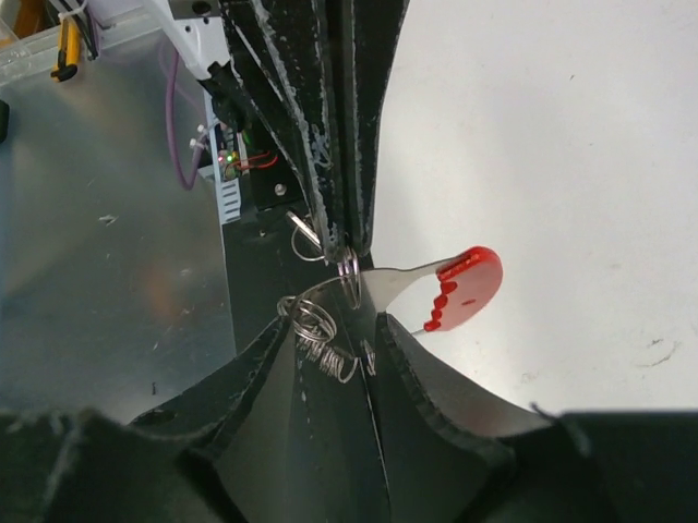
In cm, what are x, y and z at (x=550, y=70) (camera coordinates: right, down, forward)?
(23.3, -22.1, 54.9)

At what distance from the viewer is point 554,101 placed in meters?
0.533

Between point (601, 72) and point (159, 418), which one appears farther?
point (601, 72)

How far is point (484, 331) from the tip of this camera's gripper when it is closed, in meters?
0.347

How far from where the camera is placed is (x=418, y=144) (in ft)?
1.798

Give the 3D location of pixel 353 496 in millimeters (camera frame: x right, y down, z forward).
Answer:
(4, 220, 437)

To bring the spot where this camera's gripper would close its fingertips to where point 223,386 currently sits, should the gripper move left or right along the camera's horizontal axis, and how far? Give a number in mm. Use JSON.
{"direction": "left", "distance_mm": 19}

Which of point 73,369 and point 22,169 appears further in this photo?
point 22,169

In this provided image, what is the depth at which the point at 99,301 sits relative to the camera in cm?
55.6

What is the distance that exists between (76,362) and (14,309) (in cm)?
12.5

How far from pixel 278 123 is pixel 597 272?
41.0cm

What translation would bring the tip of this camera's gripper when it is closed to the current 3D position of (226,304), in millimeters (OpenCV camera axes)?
(-133, 29, 374)

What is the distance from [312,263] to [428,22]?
0.350 metres

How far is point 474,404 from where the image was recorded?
0.079 m

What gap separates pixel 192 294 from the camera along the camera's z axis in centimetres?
53.5

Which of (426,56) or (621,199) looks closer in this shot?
(621,199)

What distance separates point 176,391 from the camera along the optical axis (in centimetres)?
49.9

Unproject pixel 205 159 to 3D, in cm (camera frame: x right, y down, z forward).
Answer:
(-18.3, -13.0, 59.7)

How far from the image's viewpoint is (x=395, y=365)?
10.1 cm

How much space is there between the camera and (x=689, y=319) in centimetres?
43.4

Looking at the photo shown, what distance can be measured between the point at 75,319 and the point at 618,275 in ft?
1.968

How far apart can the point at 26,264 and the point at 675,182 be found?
2.495 ft

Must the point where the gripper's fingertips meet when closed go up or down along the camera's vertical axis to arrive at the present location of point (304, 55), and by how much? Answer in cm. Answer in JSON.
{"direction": "up", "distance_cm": 6.8}

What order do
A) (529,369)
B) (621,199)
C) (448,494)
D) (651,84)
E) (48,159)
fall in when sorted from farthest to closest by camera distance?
(48,159), (651,84), (621,199), (529,369), (448,494)

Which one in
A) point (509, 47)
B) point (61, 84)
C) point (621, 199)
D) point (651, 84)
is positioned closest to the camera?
point (621, 199)

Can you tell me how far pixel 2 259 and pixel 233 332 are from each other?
1.163 feet

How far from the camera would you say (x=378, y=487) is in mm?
435
